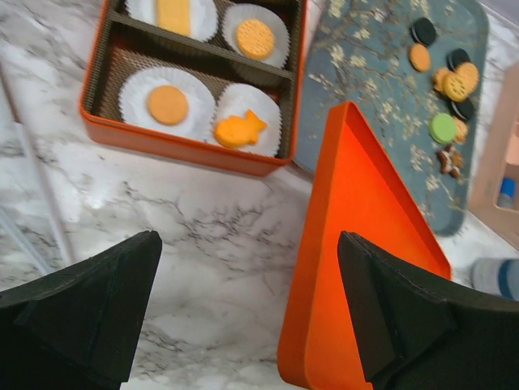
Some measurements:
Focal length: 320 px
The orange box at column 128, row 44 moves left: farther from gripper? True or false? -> True
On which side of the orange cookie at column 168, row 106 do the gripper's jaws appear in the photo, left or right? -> right
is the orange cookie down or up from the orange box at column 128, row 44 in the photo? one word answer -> down
